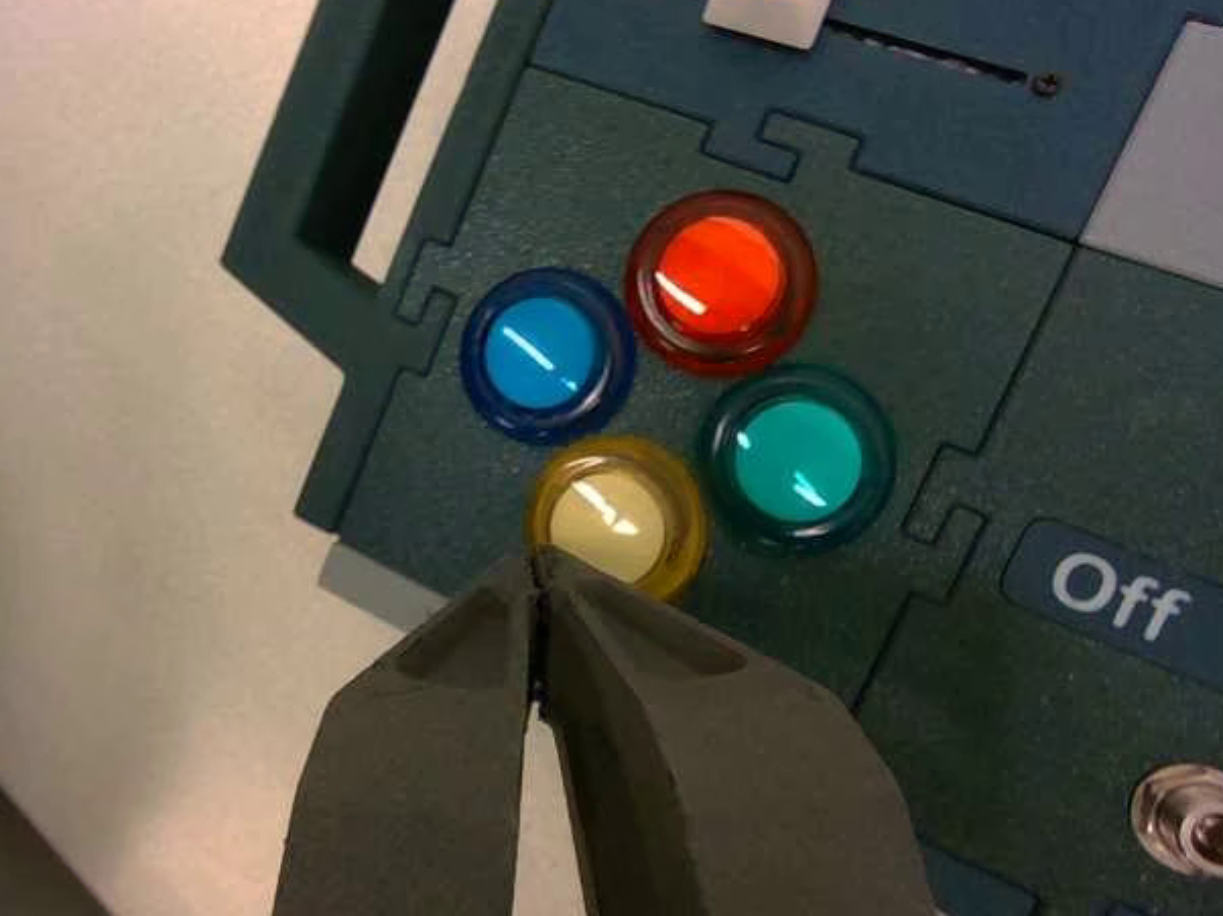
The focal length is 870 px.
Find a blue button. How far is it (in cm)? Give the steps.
Pixel: (543, 346)
Edges: (499, 394), (580, 313)
Span in pixels = √((580 − 499)² + (394 − 313)²) = 115 px
Actual span ≈ 2.0 cm
Distance from the camera = focal length × actual span / span in pixels = 870 × 2.0 / 115 = 15.1 cm
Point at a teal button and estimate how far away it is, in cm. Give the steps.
Pixel: (795, 439)
Edges: (732, 462), (864, 462)
Span in pixels = 864 − 732 = 132 px
Actual span ≈ 2.1 cm
Distance from the camera = focal length × actual span / span in pixels = 870 × 2.1 / 132 = 13.8 cm
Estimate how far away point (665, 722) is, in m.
0.079
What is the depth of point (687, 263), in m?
0.147
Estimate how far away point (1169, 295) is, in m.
0.134
